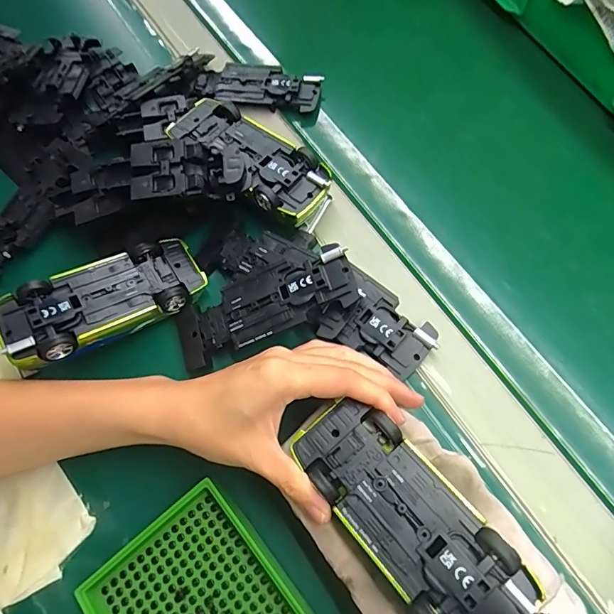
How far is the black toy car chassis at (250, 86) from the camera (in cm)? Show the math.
Edge pixels: (198, 75), (321, 95)
True size: about 11.1 cm
Size in pixels = sqrt((321 - 198)^2 + (95 - 75)^2) = 125 px
Focal length: about 450 px
Distance = focal length * true size / size in pixels = 450 * 11.1 / 125 = 40.0 cm
